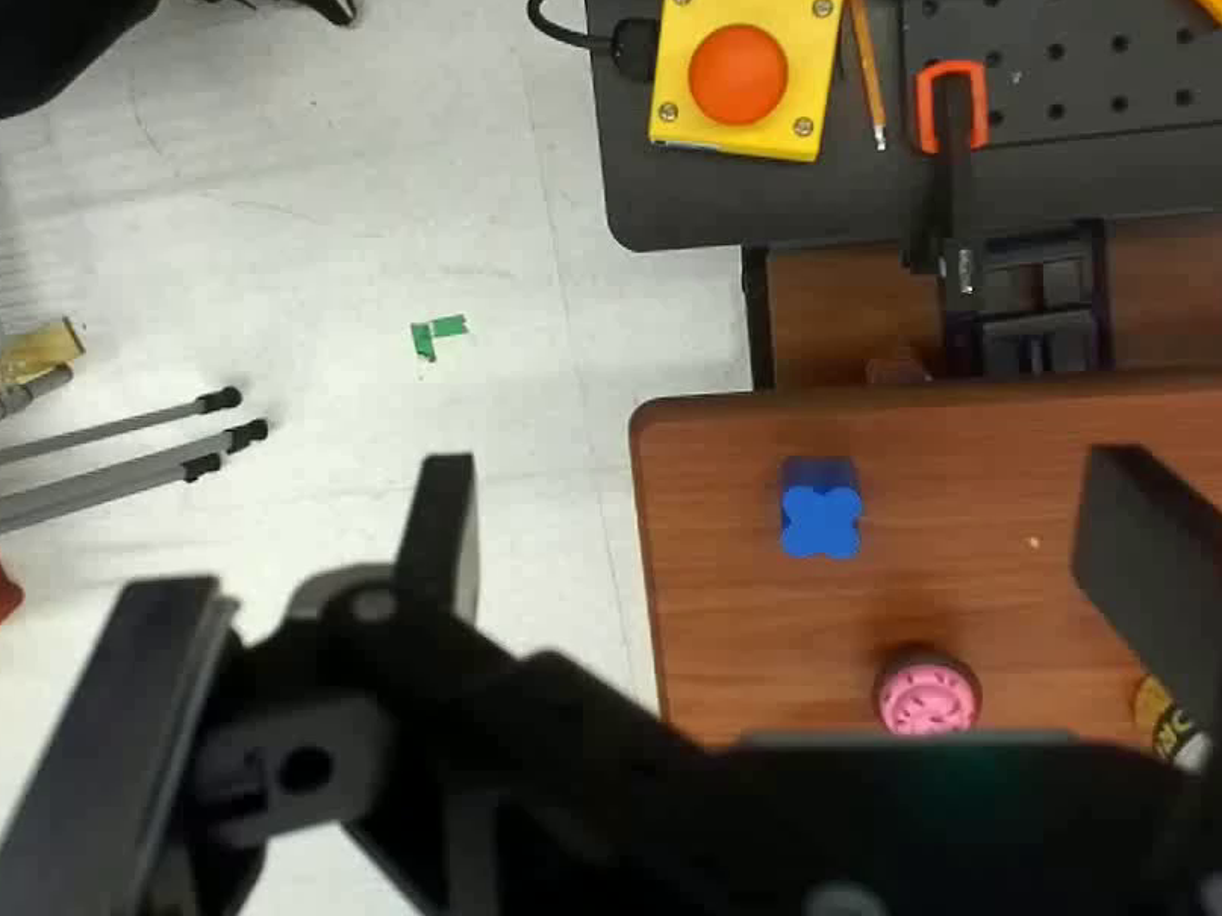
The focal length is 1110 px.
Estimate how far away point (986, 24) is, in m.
0.485
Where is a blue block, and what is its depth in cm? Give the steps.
Pixel: (821, 504)
Edges: (821, 458), (821, 554)
Size in pixels = 554 - 458 = 96 px
Actual size ≈ 4.7 cm
Depth = focal length · actual size / size in pixels = 1110 · 4.7 / 96 = 54.3 cm
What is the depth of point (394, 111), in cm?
133.9
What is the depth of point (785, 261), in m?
1.186
